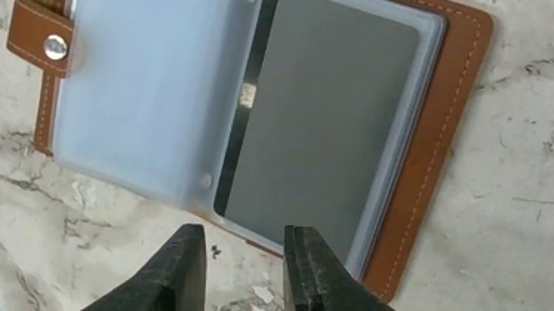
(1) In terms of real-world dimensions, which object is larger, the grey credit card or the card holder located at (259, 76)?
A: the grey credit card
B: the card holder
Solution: B
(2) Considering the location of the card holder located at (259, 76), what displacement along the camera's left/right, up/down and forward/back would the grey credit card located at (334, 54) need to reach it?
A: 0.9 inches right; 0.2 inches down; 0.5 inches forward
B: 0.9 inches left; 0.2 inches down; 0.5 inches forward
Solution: B
